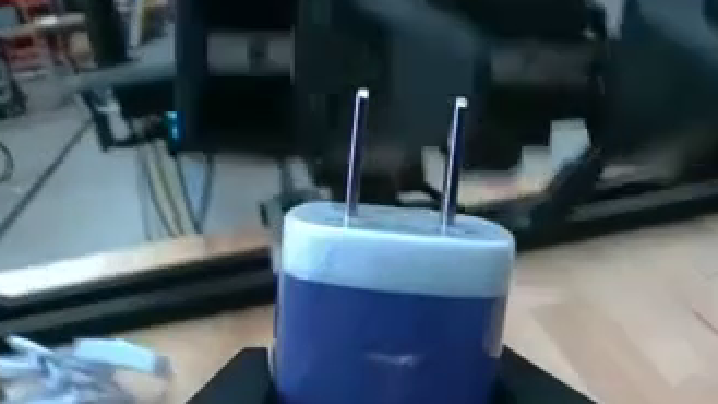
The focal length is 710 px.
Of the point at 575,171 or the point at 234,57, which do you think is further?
the point at 575,171

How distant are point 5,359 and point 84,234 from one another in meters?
2.641

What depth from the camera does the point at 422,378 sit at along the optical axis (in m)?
0.081

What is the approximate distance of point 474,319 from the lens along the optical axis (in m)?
0.081

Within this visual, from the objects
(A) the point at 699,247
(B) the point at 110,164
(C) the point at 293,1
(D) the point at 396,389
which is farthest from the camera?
(B) the point at 110,164

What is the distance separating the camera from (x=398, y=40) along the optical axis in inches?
6.25

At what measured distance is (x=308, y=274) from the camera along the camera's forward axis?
80mm

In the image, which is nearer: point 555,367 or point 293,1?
point 293,1

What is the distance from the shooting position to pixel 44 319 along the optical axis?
21.16 inches

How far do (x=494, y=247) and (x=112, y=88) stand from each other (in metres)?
0.875

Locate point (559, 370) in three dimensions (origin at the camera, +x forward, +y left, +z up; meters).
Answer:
(0.425, -0.119, -0.101)

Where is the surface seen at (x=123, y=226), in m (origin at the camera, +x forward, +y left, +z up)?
(2.968, 1.009, -0.104)

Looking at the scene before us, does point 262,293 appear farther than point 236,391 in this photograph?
Yes

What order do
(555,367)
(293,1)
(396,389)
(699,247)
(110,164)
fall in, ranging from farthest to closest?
(110,164), (699,247), (555,367), (293,1), (396,389)

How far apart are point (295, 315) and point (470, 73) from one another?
0.069 meters

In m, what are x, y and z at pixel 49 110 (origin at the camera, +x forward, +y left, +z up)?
(5.013, 2.239, 0.660)

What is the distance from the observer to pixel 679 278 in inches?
19.92

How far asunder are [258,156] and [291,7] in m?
0.043

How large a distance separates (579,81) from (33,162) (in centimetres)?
436.1

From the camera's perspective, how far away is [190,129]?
0.661ft

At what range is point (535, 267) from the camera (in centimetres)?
54.7

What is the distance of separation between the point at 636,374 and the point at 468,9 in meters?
0.287

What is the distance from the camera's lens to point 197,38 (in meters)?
0.198
